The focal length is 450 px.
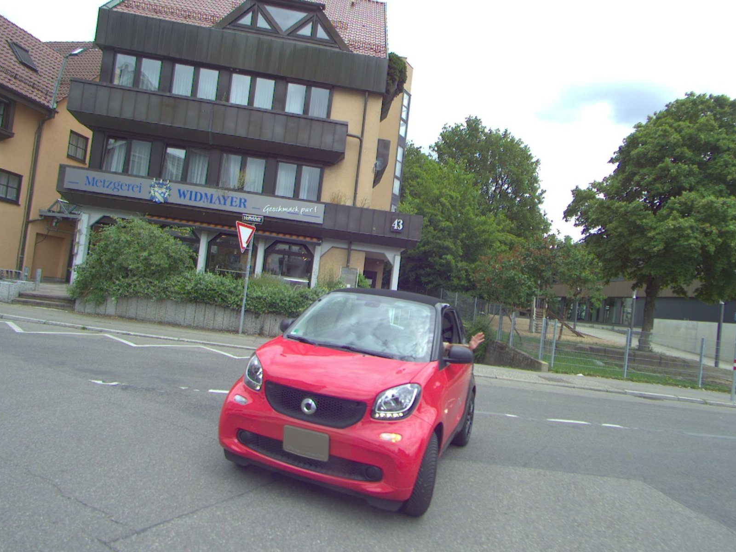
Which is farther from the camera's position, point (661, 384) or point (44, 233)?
point (44, 233)

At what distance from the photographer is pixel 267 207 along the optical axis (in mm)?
15820

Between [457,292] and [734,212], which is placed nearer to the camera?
[734,212]

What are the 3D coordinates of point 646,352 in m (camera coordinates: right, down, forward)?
(11.29, 2.98, 18.15)

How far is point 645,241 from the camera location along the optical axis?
16.3 m

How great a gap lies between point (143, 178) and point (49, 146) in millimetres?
9341

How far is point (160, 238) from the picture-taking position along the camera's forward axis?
12.3 m

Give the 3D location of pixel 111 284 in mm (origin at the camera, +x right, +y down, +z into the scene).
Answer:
(-6753, 223, 12052)

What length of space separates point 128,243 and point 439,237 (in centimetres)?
1769

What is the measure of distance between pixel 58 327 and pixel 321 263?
335 inches

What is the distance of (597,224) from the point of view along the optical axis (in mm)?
20014

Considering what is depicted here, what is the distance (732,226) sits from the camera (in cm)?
1445

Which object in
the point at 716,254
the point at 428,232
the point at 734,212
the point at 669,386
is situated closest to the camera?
the point at 669,386

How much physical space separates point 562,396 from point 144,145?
1573 centimetres

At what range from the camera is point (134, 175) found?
16469 mm

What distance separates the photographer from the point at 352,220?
16164mm

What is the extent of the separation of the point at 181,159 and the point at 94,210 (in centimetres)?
335

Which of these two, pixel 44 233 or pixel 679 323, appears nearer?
pixel 44 233

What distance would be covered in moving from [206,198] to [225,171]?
1691 mm

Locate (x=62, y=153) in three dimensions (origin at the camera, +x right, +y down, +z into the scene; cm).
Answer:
(-1444, -558, 2183)

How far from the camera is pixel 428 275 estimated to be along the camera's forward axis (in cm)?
2626

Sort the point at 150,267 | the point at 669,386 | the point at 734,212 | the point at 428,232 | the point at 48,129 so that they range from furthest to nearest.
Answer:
1. the point at 428,232
2. the point at 48,129
3. the point at 734,212
4. the point at 669,386
5. the point at 150,267

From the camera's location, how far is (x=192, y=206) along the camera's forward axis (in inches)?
616
